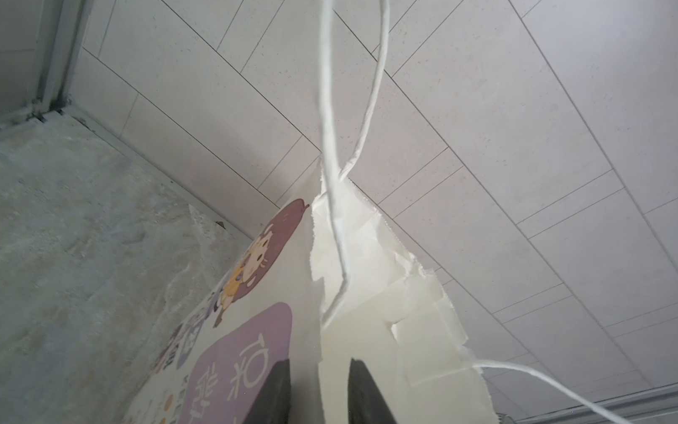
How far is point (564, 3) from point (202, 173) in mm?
514

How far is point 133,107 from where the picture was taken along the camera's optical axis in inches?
15.91

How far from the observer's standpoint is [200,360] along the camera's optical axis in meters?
0.143

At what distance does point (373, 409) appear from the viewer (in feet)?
0.221

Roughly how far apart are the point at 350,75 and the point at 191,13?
21.3 cm

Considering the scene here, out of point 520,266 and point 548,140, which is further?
point 520,266

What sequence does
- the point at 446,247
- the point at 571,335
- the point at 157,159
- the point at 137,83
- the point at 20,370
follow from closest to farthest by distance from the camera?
the point at 20,370
the point at 137,83
the point at 157,159
the point at 446,247
the point at 571,335

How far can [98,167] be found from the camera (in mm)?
357

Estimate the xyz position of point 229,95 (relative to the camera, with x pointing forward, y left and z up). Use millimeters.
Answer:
(392, 160, 156)

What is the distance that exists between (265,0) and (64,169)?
12.41 inches

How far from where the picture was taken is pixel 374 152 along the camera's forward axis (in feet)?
1.399

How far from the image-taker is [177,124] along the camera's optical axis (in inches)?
16.42

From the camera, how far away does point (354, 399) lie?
0.076 metres

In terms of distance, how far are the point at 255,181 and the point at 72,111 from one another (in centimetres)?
27.9

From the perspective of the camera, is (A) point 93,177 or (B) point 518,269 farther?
(B) point 518,269

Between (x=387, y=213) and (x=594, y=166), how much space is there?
0.936 ft

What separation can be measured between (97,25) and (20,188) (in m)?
0.216

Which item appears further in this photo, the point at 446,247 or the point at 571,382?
the point at 571,382

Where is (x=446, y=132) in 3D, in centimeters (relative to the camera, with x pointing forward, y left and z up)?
(40.5, -14.8, 10.2)

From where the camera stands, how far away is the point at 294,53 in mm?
361

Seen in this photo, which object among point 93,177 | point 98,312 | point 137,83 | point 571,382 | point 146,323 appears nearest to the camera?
point 98,312

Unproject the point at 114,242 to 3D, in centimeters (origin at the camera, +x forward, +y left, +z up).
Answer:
(32.1, 27.4, -3.4)

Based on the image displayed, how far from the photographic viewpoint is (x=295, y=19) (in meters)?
0.341
